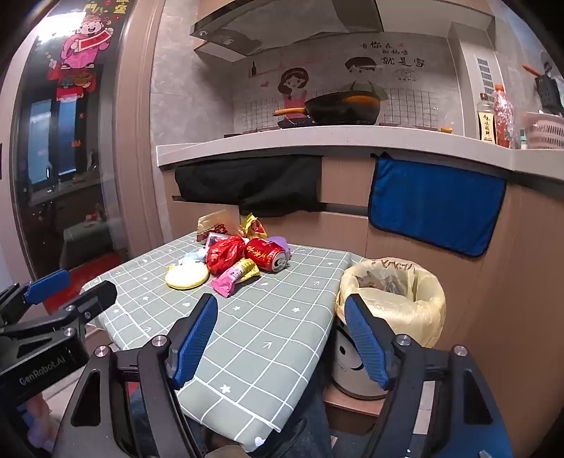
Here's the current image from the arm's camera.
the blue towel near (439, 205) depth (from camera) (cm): 42
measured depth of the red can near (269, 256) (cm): 49
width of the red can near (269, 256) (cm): 7
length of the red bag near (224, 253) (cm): 10
